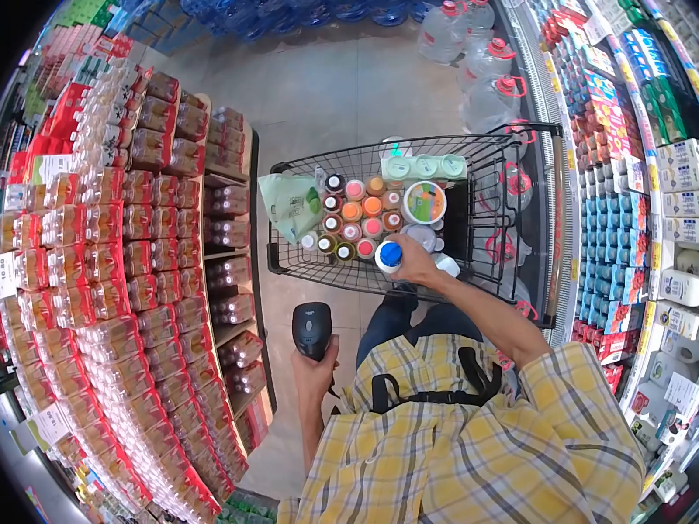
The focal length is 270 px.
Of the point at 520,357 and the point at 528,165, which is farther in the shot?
the point at 528,165

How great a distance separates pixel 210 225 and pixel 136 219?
562 millimetres

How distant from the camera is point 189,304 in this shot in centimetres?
90.8

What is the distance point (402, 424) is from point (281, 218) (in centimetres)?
61.0

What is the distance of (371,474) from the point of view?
0.230 metres

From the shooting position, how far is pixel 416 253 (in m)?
0.550

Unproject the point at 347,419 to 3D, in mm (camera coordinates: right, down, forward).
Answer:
(-8, 247, 372)

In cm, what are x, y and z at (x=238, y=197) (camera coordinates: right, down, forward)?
(-56.6, -33.0, 125.6)

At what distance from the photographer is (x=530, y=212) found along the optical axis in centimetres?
98.3

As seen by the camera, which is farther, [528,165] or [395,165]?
[528,165]

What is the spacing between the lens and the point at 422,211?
69.1 cm

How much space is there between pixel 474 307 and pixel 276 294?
1.226m

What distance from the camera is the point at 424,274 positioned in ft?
1.715

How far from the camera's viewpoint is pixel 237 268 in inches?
49.69

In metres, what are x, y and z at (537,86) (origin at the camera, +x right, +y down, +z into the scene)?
(0.856, -0.855, 0.827)

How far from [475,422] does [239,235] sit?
4.319ft

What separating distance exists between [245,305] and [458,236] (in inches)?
42.41

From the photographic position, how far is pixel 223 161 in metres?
1.162

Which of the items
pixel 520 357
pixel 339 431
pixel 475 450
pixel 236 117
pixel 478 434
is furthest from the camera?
pixel 236 117

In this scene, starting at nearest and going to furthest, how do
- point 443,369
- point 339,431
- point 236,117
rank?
point 339,431
point 443,369
point 236,117

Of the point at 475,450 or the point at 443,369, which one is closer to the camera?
the point at 475,450

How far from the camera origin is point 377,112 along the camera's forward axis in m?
1.310

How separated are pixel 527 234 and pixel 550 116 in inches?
22.51
